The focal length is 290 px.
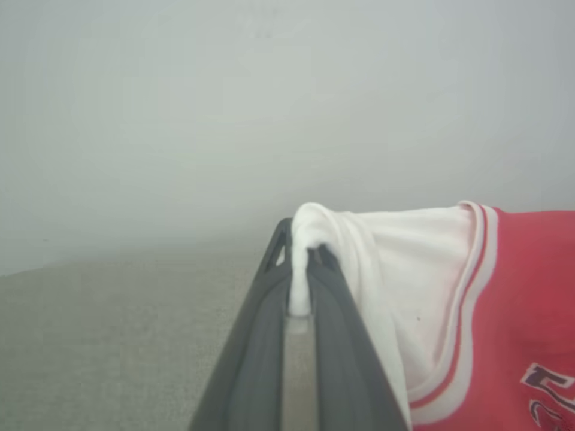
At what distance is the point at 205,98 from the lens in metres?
0.434

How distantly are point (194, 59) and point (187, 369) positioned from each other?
0.381 metres

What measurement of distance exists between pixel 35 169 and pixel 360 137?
529 millimetres

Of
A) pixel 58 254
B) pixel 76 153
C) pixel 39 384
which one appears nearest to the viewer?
pixel 39 384

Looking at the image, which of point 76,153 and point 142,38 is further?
point 76,153

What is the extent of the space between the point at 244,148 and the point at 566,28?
21.06 inches

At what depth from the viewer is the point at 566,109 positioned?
45.2 cm

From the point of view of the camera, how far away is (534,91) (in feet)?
1.434

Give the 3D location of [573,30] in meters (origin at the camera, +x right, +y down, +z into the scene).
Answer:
(0.442, -0.286, 0.391)

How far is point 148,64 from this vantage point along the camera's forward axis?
409 millimetres

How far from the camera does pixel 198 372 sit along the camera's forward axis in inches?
10.33

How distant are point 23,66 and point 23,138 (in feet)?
0.364

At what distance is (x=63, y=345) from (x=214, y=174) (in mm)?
298

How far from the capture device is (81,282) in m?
0.366

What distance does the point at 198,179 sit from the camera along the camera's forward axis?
0.502 m

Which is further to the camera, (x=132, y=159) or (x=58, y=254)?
(x=58, y=254)

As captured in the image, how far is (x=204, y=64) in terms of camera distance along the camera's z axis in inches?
16.12

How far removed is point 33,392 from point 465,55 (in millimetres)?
634

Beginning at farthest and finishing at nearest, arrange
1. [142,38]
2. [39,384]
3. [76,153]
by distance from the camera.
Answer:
[76,153] > [142,38] > [39,384]

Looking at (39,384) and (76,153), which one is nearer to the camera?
(39,384)

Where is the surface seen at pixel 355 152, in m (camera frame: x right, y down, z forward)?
(0.113, -0.107, 0.483)

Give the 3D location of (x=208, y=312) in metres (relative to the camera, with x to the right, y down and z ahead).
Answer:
(-0.083, 0.103, 0.322)

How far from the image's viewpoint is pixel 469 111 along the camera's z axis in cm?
45.3
